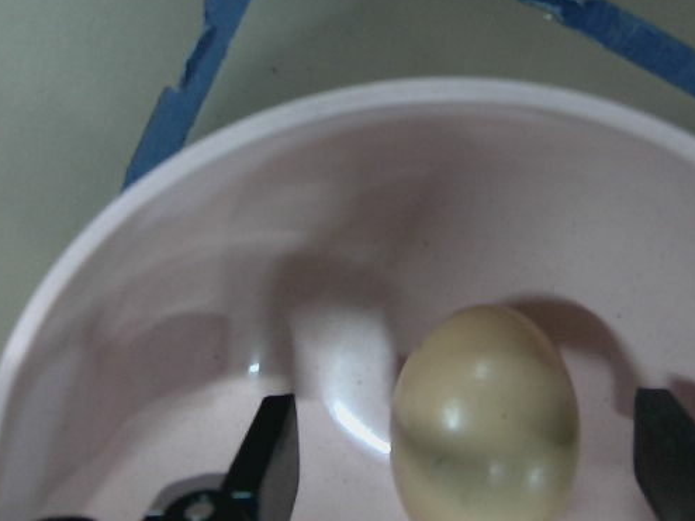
planar end effector move to the egg:
Right by 0.3 centimetres and up by 1.6 centimetres
lateral correction for the bowl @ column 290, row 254:
Left by 4.1 centimetres
